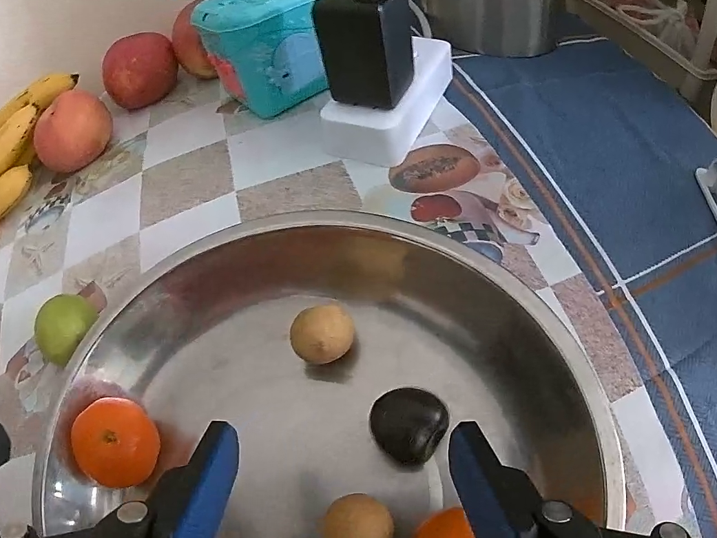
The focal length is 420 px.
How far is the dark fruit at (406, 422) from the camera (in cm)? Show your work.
Real span ≈ 2.8 cm
Endpoints: (386, 455), (427, 390)
Span in the image = √((427 − 386)² + (455 − 390)²) = 77 px
Distance from the camera = focal length × real span ÷ span in the image = 420 × 2.8 ÷ 77 = 15.3 cm
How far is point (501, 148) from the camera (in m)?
0.222
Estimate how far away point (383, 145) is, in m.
0.216
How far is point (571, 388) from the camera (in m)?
0.129
